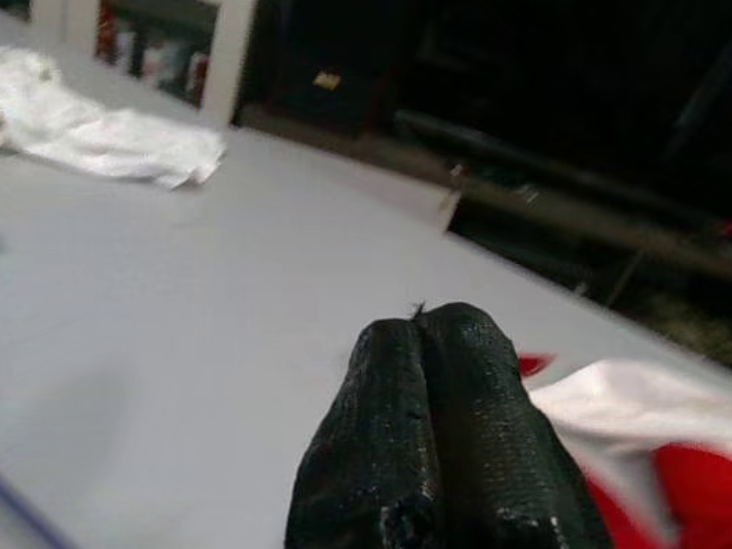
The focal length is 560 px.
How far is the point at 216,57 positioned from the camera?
121.3 cm

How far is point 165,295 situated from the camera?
1.256ft

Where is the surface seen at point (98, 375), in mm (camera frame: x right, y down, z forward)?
(-143, 54, 297)

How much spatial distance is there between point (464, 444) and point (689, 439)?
15.08 inches

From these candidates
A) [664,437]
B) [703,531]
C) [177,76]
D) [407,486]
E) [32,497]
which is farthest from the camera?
[177,76]

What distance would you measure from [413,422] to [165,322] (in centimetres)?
32.1

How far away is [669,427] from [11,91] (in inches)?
24.22

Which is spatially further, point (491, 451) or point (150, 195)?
point (150, 195)

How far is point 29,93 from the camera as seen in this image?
0.527 meters

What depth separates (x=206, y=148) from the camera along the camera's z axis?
0.630 metres

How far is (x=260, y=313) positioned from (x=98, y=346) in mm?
115

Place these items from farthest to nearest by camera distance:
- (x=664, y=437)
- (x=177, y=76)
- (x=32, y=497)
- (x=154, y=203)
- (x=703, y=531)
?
(x=177, y=76) → (x=154, y=203) → (x=664, y=437) → (x=703, y=531) → (x=32, y=497)

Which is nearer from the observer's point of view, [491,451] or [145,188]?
[491,451]

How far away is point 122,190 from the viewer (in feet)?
1.683

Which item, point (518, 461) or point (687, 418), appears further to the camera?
point (687, 418)

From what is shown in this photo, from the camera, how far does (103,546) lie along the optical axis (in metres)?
0.217

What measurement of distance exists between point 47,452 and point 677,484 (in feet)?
1.149

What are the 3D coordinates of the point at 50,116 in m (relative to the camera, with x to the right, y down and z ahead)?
(-0.296, -0.148, 0.523)

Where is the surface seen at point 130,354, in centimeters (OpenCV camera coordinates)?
(-13.6, 4.6, 32.0)

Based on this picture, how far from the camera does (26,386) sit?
0.275m

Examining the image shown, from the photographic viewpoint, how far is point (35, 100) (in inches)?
20.66

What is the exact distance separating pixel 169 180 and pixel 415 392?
524 millimetres

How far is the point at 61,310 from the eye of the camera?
0.335 meters
